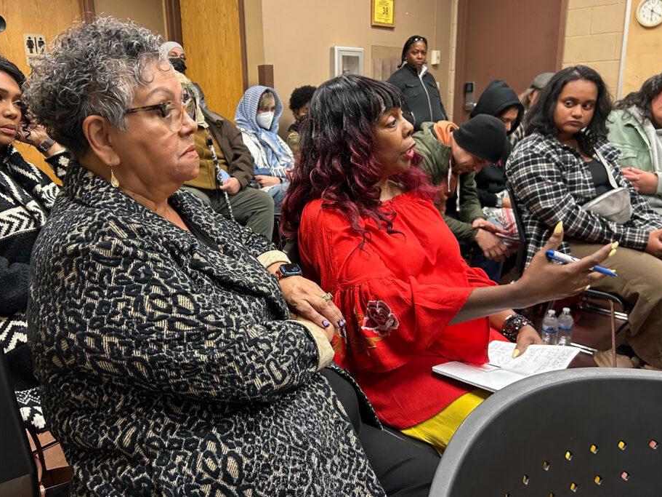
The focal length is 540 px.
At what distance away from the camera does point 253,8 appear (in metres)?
4.64

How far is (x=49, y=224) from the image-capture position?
94 centimetres

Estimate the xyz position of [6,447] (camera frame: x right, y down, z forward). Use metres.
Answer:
(-0.59, 0.37, 0.98)

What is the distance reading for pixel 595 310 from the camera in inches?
107

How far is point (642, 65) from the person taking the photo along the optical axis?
483cm

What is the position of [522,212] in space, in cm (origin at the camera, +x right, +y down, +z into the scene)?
(90, -17, 256)

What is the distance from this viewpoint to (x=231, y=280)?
1.05m

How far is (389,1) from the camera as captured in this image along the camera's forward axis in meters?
5.64

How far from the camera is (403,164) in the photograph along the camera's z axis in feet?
5.33

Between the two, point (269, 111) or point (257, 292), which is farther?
point (269, 111)

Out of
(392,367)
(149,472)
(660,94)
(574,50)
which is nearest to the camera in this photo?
(149,472)

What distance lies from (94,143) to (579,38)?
5.42 m

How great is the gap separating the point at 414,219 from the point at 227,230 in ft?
1.94

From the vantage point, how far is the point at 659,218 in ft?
8.83

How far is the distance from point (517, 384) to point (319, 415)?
480 mm

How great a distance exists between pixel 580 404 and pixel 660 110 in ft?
9.73

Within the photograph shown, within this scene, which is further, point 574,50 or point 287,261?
point 574,50

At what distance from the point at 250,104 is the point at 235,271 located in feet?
11.8

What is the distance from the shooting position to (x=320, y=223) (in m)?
1.49

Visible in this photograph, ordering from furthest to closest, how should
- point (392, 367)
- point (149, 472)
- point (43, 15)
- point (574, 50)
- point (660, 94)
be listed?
point (574, 50)
point (43, 15)
point (660, 94)
point (392, 367)
point (149, 472)

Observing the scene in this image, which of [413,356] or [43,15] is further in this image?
[43,15]

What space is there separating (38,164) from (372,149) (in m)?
3.75

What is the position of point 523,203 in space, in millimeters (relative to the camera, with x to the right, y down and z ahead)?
(897, -210, 2544)
